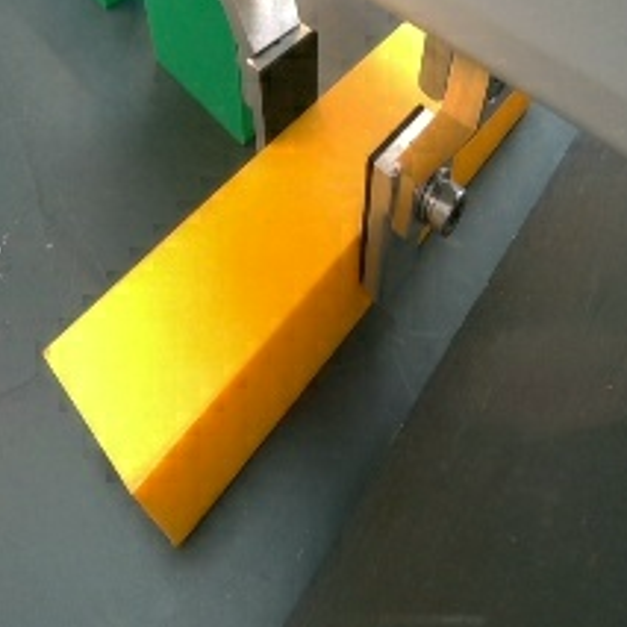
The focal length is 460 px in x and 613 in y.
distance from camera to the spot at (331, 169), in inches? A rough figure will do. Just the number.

5

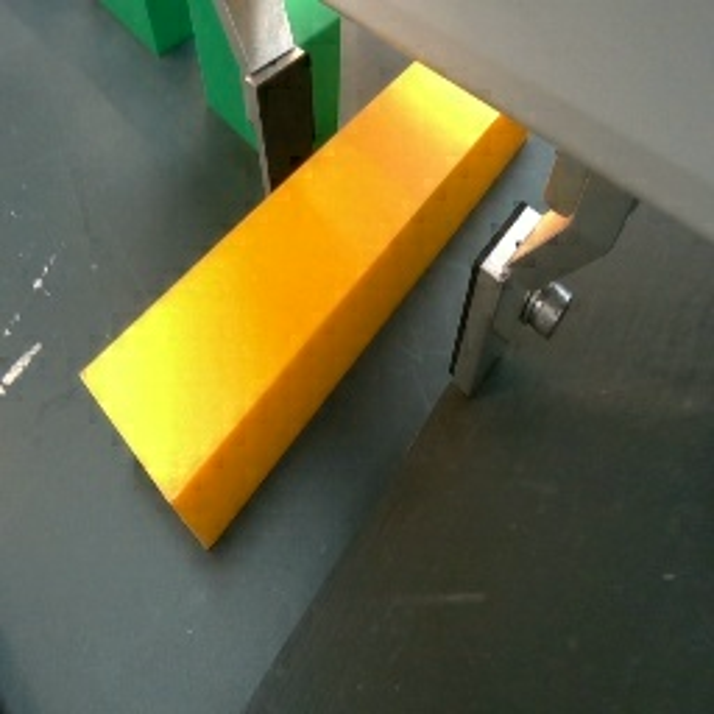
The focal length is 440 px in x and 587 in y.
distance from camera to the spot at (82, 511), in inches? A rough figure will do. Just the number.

5

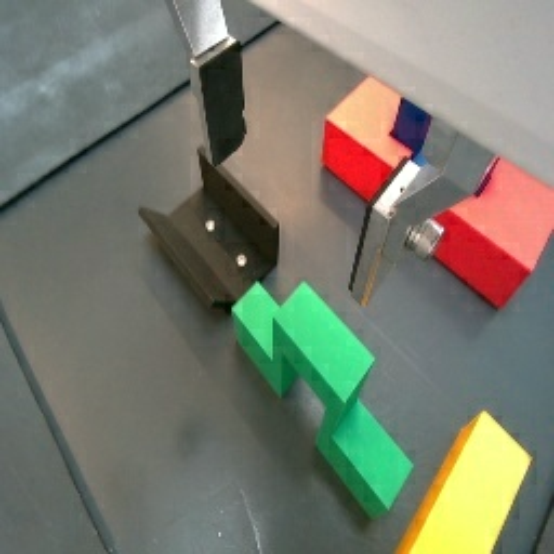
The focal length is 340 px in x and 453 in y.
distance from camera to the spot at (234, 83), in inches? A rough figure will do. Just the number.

6

